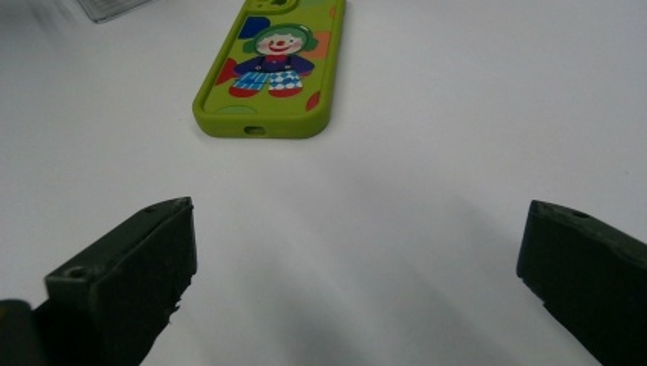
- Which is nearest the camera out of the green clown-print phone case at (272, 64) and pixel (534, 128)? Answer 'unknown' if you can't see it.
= pixel (534, 128)
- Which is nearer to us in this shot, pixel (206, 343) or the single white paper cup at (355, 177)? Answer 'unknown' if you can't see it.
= unknown
